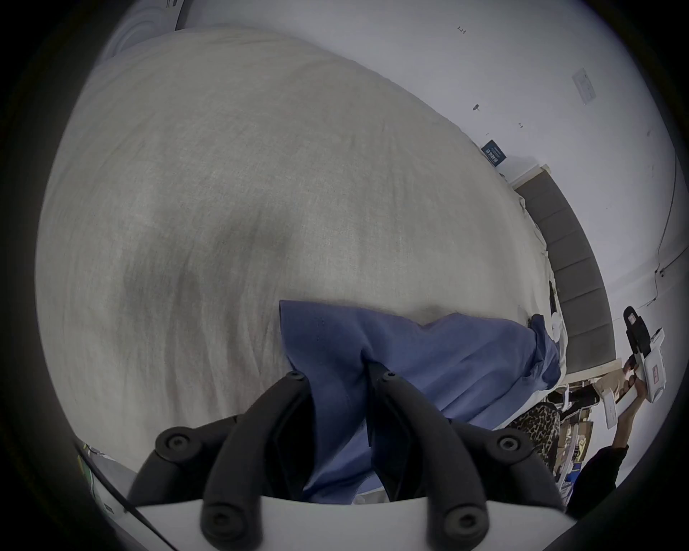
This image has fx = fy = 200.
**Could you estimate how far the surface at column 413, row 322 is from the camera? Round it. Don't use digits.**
Fourteen centimetres

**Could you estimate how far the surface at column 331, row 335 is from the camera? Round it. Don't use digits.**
Eleven centimetres

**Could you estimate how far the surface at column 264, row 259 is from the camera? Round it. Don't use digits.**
Twelve centimetres

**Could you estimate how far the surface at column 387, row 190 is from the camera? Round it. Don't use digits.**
Twenty centimetres

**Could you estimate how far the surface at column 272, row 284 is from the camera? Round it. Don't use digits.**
Eleven centimetres

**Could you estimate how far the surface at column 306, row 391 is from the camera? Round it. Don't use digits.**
Eight centimetres

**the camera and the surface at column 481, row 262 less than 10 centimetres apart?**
Nope

